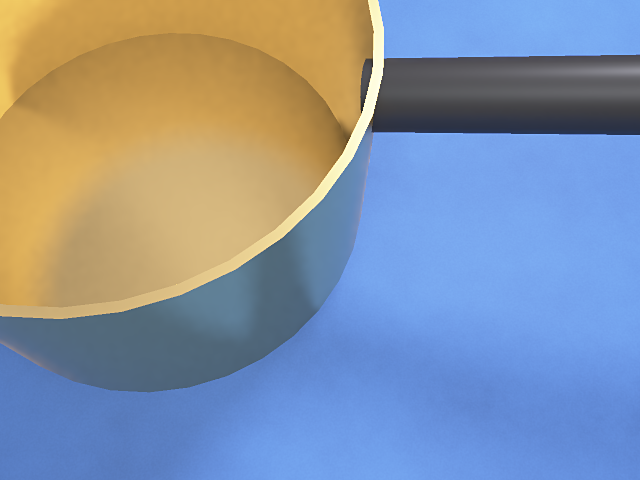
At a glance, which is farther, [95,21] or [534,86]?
[95,21]

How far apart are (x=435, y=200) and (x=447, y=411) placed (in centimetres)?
8.5

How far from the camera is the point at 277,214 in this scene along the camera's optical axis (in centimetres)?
28.9

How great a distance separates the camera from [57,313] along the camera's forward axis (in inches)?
6.97

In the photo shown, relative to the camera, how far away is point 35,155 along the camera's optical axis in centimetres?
30.1

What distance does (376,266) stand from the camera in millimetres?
283

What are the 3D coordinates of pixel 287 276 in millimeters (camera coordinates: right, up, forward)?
(-10, -11, 212)

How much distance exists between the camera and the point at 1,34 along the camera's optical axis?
28.7cm

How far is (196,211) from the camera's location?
0.950ft

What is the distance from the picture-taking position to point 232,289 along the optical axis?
192 millimetres

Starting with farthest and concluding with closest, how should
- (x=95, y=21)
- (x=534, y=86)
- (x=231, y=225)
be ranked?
1. (x=95, y=21)
2. (x=231, y=225)
3. (x=534, y=86)

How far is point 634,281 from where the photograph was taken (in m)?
0.28

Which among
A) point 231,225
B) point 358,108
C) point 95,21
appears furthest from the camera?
point 95,21

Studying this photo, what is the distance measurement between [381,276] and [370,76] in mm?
98

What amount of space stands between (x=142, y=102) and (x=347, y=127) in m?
0.09

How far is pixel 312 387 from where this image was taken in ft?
0.87

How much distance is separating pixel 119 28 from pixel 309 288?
15.8cm

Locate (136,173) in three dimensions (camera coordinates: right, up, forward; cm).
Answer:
(-7.5, 2.7, 29.7)

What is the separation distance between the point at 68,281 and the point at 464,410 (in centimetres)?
15.7

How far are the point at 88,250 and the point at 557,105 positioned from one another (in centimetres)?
18.3

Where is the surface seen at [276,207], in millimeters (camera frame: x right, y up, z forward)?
(-17, 13, 290)

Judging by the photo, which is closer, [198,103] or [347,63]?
[347,63]
